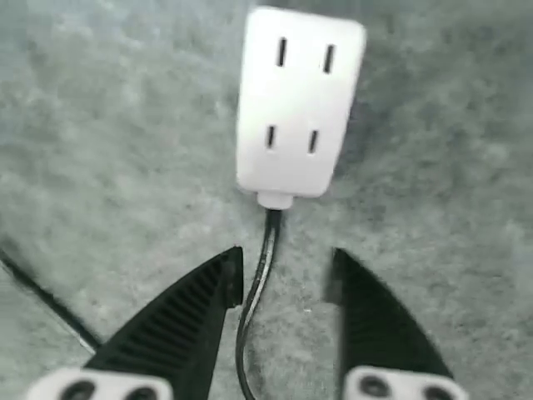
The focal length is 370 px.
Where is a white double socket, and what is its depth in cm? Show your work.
Location: (297, 105)
Endpoints: (238, 102), (347, 120)
Apparent span = √((347 - 238)² + (120 - 102)²) = 110 px
Actual span ≈ 3.0 cm
Distance = focal length × actual span / apparent span = 370 × 3.0 / 110 = 10.1 cm
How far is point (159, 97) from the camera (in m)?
0.119
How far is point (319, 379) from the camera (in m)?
0.168
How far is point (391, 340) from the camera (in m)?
0.088
